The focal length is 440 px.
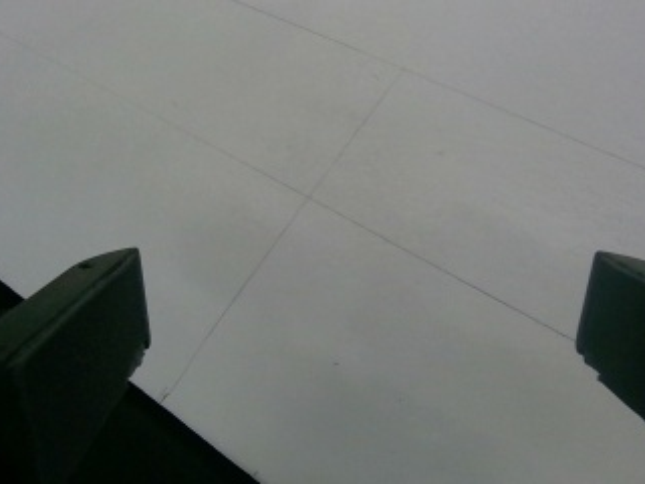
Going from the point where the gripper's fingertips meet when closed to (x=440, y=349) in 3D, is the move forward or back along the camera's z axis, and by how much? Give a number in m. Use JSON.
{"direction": "forward", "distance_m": 0.065}

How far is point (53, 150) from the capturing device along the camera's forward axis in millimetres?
230

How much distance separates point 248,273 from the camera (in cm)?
19.5

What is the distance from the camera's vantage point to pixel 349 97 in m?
0.231

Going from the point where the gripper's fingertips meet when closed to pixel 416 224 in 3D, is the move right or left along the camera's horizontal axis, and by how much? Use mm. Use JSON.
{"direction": "right", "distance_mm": 35}

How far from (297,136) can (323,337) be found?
0.339 ft

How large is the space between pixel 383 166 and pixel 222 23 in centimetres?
13.7

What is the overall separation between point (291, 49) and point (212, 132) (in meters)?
0.068

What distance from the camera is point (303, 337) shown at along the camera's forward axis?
0.598 feet

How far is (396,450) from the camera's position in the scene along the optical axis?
6.43 inches

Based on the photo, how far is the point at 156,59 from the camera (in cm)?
25.1

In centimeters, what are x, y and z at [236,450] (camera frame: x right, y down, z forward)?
(-3.3, 8.0, 16.7)

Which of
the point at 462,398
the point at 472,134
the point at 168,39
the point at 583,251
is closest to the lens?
the point at 462,398

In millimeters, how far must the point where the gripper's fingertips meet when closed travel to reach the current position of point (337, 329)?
76

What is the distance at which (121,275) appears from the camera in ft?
0.271

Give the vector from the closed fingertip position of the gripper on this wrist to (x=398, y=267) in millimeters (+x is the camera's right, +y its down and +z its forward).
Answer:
(25, 3, 80)

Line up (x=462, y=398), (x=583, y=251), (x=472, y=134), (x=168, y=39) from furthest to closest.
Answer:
(x=168, y=39) → (x=472, y=134) → (x=583, y=251) → (x=462, y=398)

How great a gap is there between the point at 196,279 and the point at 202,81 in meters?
0.116

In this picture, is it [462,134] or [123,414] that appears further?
[462,134]

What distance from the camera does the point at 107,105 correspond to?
239 mm

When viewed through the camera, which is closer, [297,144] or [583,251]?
[583,251]

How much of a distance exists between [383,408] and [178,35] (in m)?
0.234

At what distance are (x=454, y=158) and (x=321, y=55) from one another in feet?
0.315

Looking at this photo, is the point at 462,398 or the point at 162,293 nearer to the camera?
the point at 462,398

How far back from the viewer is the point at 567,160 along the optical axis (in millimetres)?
208

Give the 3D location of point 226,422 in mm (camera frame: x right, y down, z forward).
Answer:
(-38, 71, 171)

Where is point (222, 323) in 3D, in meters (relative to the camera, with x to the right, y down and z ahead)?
(-0.043, 0.035, 0.187)
